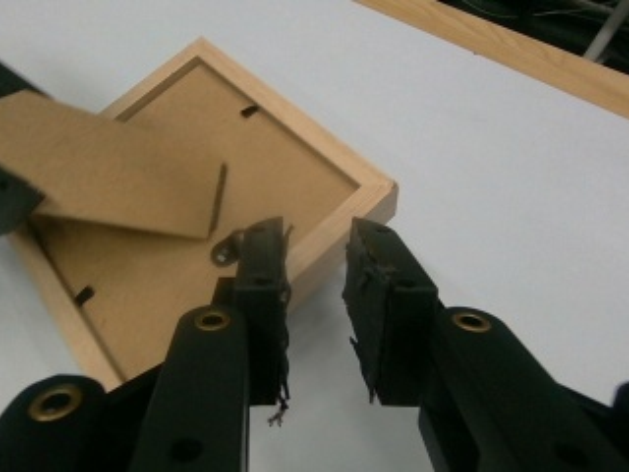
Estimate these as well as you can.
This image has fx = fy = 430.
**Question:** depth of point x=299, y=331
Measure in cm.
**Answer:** 17.9 cm

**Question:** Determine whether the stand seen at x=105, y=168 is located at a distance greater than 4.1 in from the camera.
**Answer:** yes

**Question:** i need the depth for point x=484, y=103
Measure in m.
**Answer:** 0.287 m

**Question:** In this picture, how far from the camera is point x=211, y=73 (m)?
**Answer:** 0.186 m

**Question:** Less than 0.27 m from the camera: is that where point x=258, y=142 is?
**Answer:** yes

